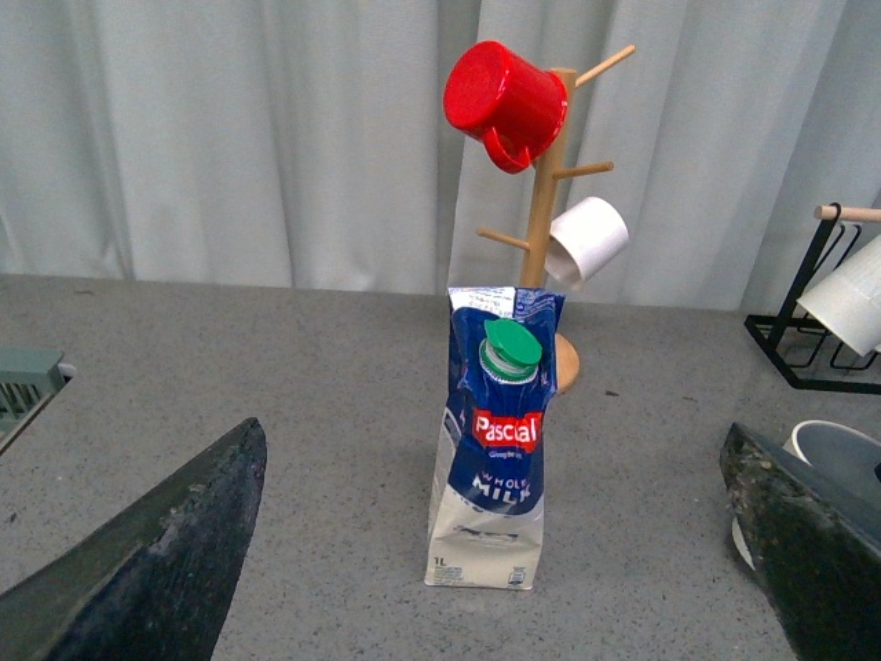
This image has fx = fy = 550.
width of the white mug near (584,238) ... 3.3 inches
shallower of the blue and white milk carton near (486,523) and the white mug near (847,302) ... the blue and white milk carton
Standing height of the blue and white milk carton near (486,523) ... 7.9 inches
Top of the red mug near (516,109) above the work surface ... 11.9 inches
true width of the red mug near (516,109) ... 3.6 inches
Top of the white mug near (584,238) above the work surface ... 6.7 inches
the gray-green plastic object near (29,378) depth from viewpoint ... 20.4 inches
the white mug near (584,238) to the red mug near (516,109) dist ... 6.2 inches
